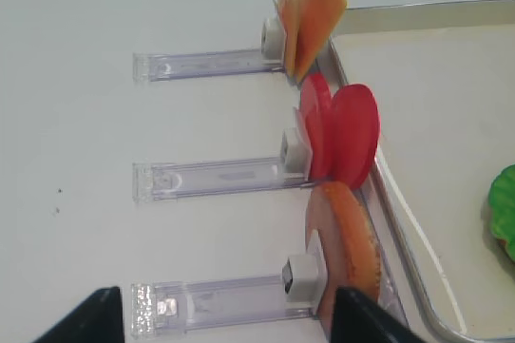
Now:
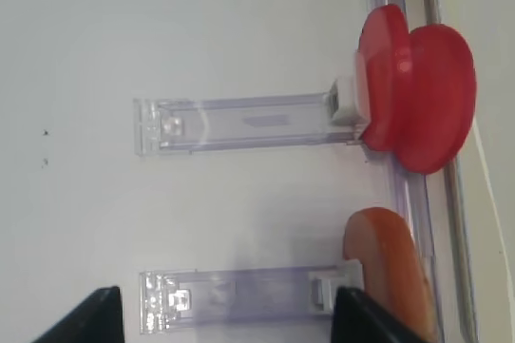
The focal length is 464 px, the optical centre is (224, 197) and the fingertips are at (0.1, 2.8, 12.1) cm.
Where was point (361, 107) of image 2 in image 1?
[304, 144]
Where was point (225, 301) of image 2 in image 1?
[209, 308]
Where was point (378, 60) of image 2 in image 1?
[312, 114]
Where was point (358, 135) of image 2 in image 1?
[307, 176]
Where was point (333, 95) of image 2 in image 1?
[284, 146]
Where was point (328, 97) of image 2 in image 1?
[281, 149]
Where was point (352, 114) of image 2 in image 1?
[298, 154]
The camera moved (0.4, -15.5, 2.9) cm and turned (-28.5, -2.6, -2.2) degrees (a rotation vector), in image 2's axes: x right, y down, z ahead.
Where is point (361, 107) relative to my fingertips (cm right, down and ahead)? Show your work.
Same point in image 1: (304, 144)
Lens distortion: small
With the camera's turn undone = (304, 144) rotated by (28.5, 2.6, 2.2) degrees = (353, -125)
Disparity in y = -125 - 107 = -232 px
Pixels from centre = -125 - 197 = -322 px
Depth = (focal length * move down - pixels from centre * move ahead) / disparity = (464 * (-15.5) - (-322) * 2.9) / (-232) = (-7192 - (-933.8)) / (-232) = -6258.2 / (-232) = 27.0 cm
Right of the camera = (x - centre x) * depth / focal length = (361 - 224) * 27.0 / 464 = 8.0 cm
Down from the camera = (y - centre y) * depth / focal length = (107 - 197) * 27.0 / 464 = -5.2 cm
From the fingertips = (right, down, depth) - fingertips = (8.0, -5.2, 27.0) - (0.1, 2.8, 12.1) = (7.9, -8.0, 14.9) cm
Between the fingers? no
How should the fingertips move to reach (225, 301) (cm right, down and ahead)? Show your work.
Same point in image 1: (209, 308)
Lens distortion: small
With the camera's turn undone = (209, 308) rotated by (28.5, 2.6, 2.2) degrees = (231, 72)
Disparity in y = 72 - 301 = -229 px
Pixels from centre = 72 - 197 = -125 px
Depth = (focal length * move down - pixels from centre * move ahead) / disparity = (464 * (-15.5) - (-125) * 2.9) / (-229) = (-7192 - (-362.5)) / (-229) = -6829.5 / (-229) = 29.8 cm
Right of the camera = (x - centre x) * depth / focal length = (225 - 224) * 29.8 / 464 = 0.1 cm
Down from the camera = (y - centre y) * depth / focal length = (301 - 197) * 29.8 / 464 = 6.7 cm
From the fingertips = (right, down, depth) - fingertips = (0.1, 6.7, 29.8) - (0.1, 2.8, 12.1) = (0.0, 3.9, 17.7) cm
Between the fingers? no
